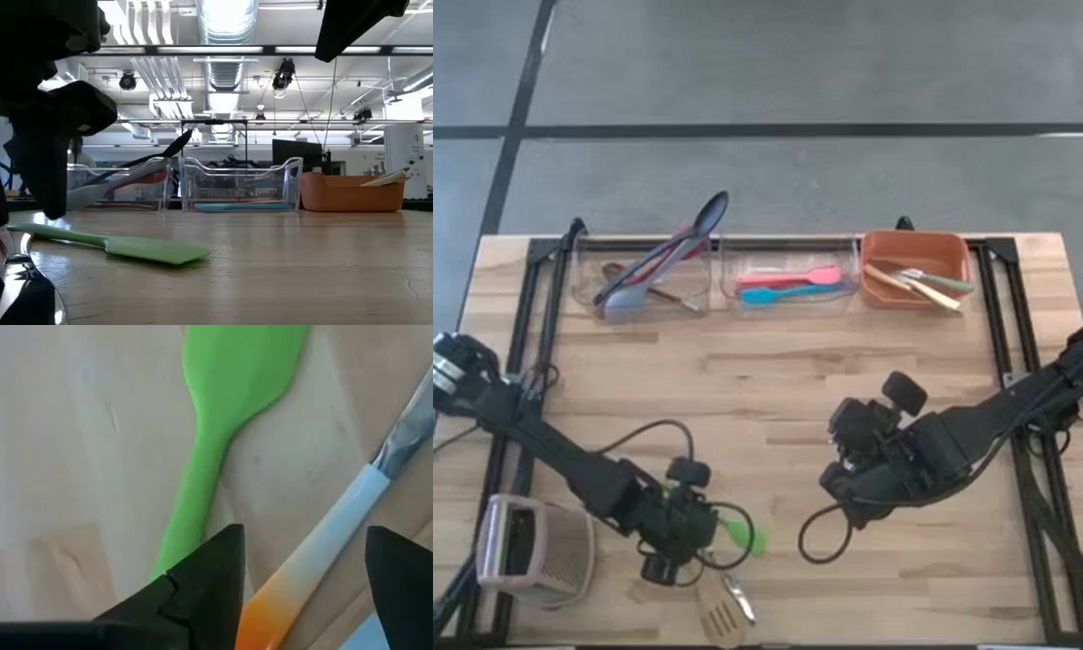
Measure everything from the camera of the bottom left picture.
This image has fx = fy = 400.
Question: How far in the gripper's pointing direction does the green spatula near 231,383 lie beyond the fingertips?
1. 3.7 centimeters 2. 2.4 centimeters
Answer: 1

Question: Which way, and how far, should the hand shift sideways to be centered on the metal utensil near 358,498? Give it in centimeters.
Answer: 1.8 centimeters to the right.

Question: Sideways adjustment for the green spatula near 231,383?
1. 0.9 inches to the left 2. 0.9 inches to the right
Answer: 1

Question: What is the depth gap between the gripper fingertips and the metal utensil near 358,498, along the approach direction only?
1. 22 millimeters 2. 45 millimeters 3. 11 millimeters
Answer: 1

